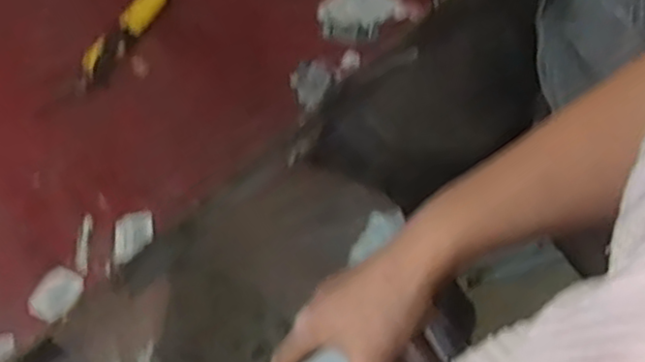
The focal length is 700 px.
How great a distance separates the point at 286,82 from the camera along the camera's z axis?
2.027ft

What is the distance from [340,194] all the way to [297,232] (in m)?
0.06

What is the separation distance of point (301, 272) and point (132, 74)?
29.6 cm

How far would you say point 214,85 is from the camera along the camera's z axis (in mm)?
620

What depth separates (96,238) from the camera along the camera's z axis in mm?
556

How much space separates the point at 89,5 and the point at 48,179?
18.1 centimetres

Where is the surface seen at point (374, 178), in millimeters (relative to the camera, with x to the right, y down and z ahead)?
(87, -5, 1130)

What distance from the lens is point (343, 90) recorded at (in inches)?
24.29

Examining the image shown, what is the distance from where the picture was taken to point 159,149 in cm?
59.7

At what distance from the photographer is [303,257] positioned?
2.606 feet

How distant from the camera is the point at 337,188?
784 millimetres

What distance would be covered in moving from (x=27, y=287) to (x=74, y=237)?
0.05 meters

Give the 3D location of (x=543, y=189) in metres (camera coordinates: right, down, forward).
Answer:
(0.123, 0.004, 0.378)

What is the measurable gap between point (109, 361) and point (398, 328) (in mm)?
307

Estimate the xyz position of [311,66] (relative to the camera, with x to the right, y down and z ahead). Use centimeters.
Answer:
(-0.8, -10.4, 63.0)

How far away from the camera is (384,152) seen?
1.12 meters

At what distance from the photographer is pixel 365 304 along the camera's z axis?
1.351 ft
